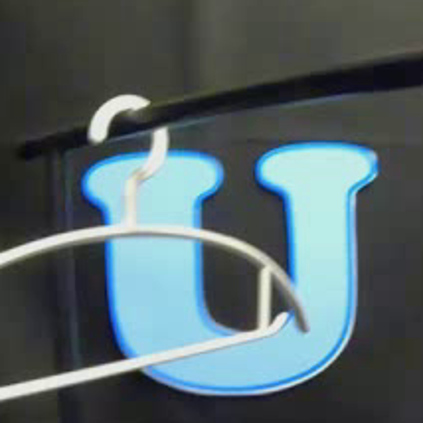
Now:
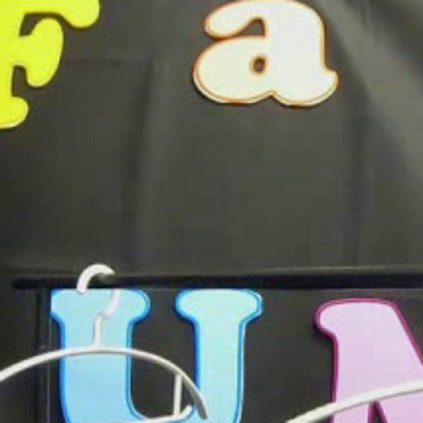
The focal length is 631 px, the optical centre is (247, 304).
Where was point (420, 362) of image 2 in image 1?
out of view
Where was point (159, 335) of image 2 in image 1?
[236, 214]
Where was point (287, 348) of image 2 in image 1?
[413, 226]
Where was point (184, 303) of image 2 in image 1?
[269, 169]
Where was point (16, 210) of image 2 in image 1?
[38, 73]
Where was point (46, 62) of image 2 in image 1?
out of view
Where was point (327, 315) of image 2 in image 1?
out of view
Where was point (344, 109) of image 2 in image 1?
out of view
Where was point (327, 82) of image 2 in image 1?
out of view
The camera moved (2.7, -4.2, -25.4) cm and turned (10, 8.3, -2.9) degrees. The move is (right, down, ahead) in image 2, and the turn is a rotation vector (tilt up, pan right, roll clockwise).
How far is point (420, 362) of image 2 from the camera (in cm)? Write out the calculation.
In image 1: out of view, so can't triangulate
Depth by eye ≈ 93.5 cm
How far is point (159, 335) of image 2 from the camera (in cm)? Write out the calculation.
In image 1: (236, 214)
Lens distortion: too large to triangulate
Depth by eye ≈ 95.0 cm
